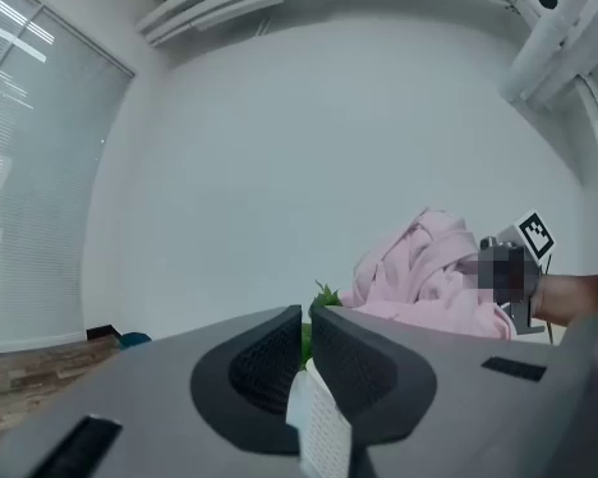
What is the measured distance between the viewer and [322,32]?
839mm

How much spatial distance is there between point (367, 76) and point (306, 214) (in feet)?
2.665

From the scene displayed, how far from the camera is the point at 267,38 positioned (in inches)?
38.00

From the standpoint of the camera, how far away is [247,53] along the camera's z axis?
1.009m

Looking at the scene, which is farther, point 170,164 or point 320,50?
point 170,164

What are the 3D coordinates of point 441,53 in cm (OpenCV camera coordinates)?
(81.4, -103.1, 62.4)

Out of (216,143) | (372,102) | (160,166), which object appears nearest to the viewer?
(372,102)

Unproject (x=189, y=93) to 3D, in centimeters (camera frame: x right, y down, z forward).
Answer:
(-88.6, -111.1, 115.2)

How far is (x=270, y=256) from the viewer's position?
89.4cm

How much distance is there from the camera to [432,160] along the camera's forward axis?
2.230 ft

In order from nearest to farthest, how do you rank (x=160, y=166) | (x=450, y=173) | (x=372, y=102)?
1. (x=450, y=173)
2. (x=372, y=102)
3. (x=160, y=166)

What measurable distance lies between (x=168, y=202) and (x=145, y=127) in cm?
95.1

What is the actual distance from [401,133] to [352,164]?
27.8 centimetres

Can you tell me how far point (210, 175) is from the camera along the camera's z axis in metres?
1.021

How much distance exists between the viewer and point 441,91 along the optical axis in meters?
0.647

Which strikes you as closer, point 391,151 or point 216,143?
point 391,151

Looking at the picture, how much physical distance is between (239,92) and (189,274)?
1161 mm

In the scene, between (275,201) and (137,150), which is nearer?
(275,201)

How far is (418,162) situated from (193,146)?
1.299 m

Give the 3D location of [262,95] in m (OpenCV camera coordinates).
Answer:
(-0.227, -0.841, 0.941)

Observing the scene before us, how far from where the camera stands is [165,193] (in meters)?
1.137

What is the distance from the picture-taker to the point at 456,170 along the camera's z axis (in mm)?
647

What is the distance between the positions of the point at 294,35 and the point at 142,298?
7.135 feet
